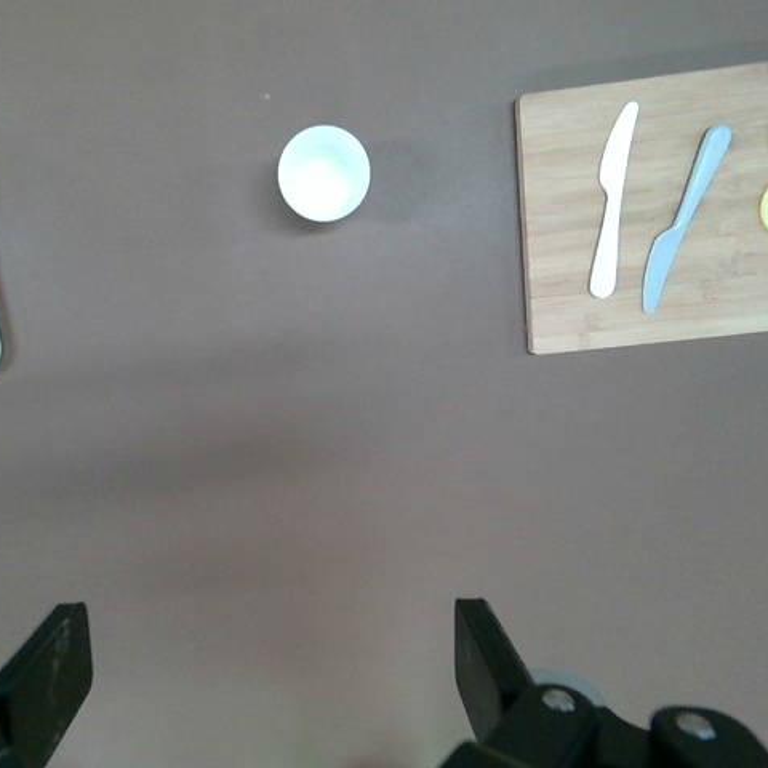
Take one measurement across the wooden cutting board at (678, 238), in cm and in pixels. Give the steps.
Physical size ≈ 23.8 cm
Endpoints: (662, 78), (688, 339)
Size in pixels = √((688 − 662)² + (339 − 78)²) = 262 px
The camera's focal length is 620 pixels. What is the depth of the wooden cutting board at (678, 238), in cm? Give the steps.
Depth = focal length × physical size ÷ size in pixels = 620 × 23.8 ÷ 262 = 56.3 cm
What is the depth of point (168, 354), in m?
0.629
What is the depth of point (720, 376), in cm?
60.3
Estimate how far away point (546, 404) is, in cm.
61.8
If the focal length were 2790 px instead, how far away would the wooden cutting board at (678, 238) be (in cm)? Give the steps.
Depth = focal length × physical size ÷ size in pixels = 2790 × 23.8 ÷ 262 = 253.4 cm
